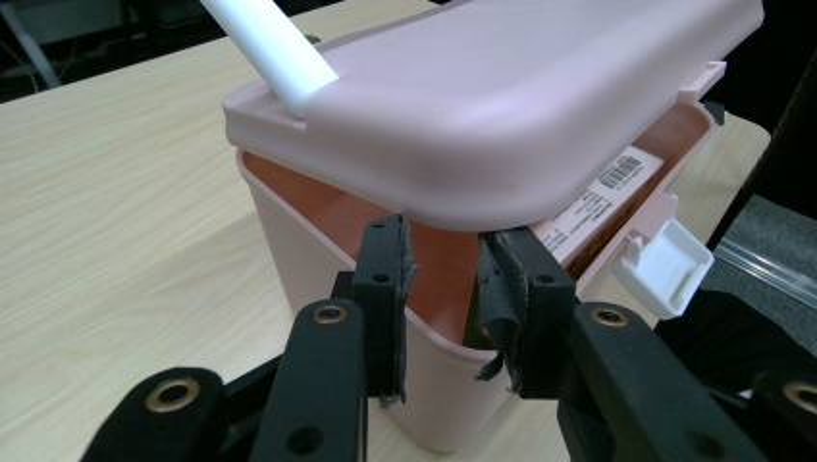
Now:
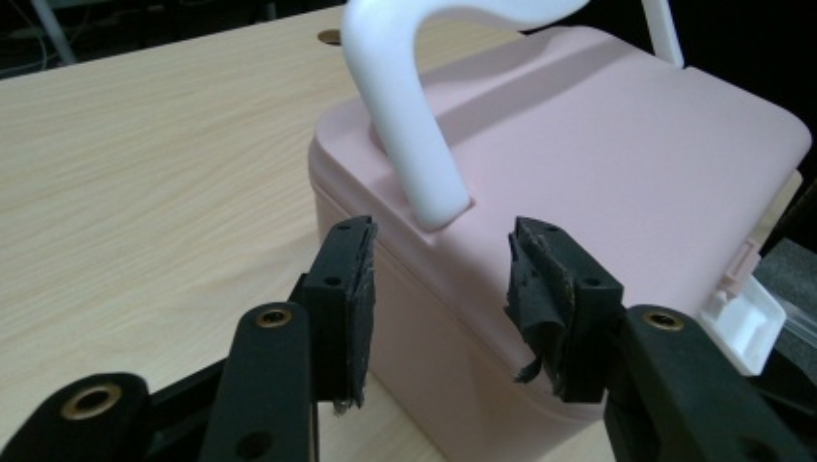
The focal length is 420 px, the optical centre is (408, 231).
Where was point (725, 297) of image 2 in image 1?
[641, 242]
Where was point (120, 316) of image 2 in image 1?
[89, 322]
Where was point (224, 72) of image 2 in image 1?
[191, 85]
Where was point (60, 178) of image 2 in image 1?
[32, 198]
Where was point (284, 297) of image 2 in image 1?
[248, 292]
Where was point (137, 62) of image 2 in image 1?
[107, 83]
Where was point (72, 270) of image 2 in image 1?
[43, 283]
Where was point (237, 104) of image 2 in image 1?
[204, 114]
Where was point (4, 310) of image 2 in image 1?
out of view
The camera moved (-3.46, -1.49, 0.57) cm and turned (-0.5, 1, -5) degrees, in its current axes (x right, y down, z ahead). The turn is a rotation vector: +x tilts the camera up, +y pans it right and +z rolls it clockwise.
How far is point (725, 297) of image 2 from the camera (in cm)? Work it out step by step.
Match in image 1: (641, 242)
Lens distortion: small
Without the rotation = (641, 242) rotated by (0.5, -1, 5) degrees = (630, 258)
Parallax in x = 630 - 725 = -95 px
Pixels from centre = 630 - 408 = 222 px
Depth = (focal length * move right - pixels from centre * move ahead) / parallax = (420 * (-3.46) - 222 * 0.57) / (-95) = (-1453.2 - 126.54) / (-95) = -1579.74 / (-95) = 16.6 cm
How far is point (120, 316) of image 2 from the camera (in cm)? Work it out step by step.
Match in image 1: (89, 322)
Lens distortion: small
Without the rotation = (89, 322) rotated by (0.5, -1, 5) degrees = (71, 291)
Parallax in x = 71 - 120 = -49 px
Pixels from centre = 71 - 408 = -337 px
Depth = (focal length * move right - pixels from centre * move ahead) / parallax = (420 * (-3.46) - (-337) * 0.57) / (-49) = (-1453.2 - (-192.09)) / (-49) = -1261.11 / (-49) = 25.7 cm
